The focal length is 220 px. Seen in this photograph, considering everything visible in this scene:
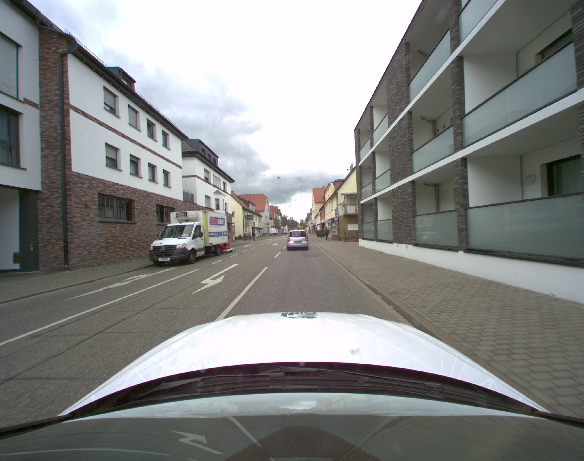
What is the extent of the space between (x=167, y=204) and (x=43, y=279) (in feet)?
30.1

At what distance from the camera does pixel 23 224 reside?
9.37 metres

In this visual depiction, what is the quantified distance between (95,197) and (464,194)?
15.4 meters

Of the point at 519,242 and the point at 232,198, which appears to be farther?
the point at 232,198

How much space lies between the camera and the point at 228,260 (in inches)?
499

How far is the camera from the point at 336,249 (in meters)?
16.3

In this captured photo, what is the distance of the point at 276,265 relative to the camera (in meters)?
9.82

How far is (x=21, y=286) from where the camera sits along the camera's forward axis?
743 cm

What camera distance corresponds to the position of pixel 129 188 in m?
13.0

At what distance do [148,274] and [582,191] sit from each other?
1305cm

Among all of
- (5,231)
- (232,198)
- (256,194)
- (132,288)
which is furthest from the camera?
(256,194)

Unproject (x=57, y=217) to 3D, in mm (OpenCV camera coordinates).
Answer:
(-10584, -526, 9678)

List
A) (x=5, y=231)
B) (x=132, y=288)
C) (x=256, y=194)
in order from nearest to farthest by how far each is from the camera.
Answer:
1. (x=132, y=288)
2. (x=5, y=231)
3. (x=256, y=194)

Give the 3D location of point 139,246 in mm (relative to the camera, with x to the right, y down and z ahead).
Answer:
(-9689, 1067, 13510)

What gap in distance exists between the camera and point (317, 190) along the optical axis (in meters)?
72.3

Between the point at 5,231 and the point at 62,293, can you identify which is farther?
the point at 5,231

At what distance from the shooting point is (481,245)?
19.3 feet

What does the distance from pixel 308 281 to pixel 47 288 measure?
8.54m

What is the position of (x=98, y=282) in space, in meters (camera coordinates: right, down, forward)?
(-7.39, 1.98, 8.18)

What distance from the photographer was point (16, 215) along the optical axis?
9.40m

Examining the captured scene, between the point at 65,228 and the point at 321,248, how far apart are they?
15233 millimetres

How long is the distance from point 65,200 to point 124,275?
4.13 meters
